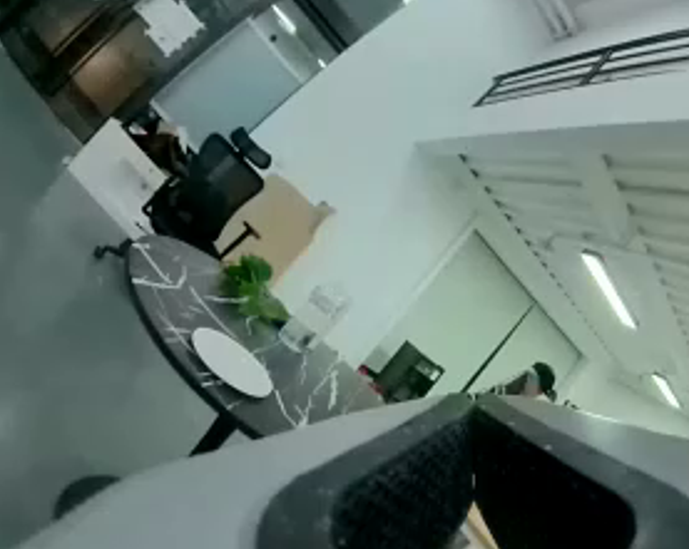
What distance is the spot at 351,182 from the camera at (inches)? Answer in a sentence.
Along the camera's viewing axis, the spot at 351,182 is 145.5 in out.
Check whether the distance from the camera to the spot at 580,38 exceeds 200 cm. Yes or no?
Yes.
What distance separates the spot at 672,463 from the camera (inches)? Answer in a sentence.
From the viewpoint of this photo, the spot at 672,463 is 2.1 in away.
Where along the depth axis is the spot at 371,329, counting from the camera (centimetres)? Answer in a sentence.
The z-distance from the camera to the spot at 371,329 is 413.2 cm.
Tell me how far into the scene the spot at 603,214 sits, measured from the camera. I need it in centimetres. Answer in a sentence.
The camera is separated from the spot at 603,214 by 227.9 cm.
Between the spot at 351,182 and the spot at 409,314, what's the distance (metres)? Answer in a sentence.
A string stretched from the spot at 351,182 to the spot at 409,314 would measure 1.673 m.
